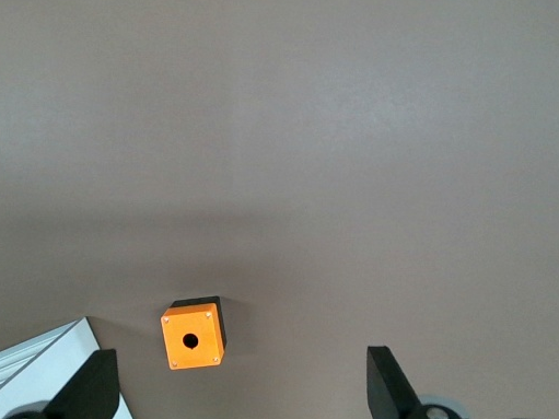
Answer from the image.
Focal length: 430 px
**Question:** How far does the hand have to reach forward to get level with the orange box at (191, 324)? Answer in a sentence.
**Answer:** The forward offset of the orange box at (191, 324) from the gripper's fingertips along the approach axis is 401 mm.

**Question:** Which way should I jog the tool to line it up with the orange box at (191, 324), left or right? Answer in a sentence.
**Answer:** Relative to my fingers, the orange box at (191, 324) is on my left.

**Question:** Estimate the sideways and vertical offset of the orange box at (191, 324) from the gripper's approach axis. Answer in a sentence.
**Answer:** In the gripper frame, pointing the fingers straight at the orange box at (191, 324) calls for a shift of 93 mm left and 158 mm down.

